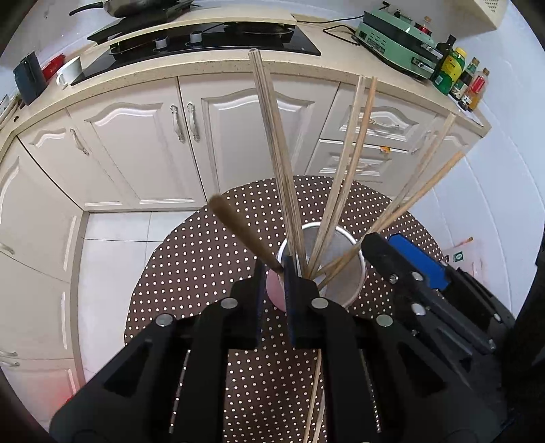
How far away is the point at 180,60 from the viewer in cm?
35.1

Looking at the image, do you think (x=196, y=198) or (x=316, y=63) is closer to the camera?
(x=316, y=63)

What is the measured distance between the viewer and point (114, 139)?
497 mm

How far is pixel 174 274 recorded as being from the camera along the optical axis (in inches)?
9.42

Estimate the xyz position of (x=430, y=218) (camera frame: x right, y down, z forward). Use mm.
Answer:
(905, 48, 969)

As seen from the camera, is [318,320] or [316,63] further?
[316,63]

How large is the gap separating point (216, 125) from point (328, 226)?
1.585ft

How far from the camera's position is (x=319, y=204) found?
1.031 ft

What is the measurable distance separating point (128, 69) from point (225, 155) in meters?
0.41

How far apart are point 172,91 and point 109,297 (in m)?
0.99

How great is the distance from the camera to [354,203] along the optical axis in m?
0.33

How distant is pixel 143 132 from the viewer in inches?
19.92

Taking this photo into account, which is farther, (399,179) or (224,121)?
(399,179)

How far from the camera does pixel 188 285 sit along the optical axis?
0.24 metres

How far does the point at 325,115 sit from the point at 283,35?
29.4cm

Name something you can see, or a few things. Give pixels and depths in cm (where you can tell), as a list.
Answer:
- round dotted table (191, 272): 24.4 cm
- dark chopstick (238, 228)
- pink paper cup (340, 290): 17.9 cm
- hob (204, 37)

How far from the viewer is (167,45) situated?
37.4 cm

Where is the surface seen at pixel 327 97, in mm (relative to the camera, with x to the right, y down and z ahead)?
(139, -292, 477)
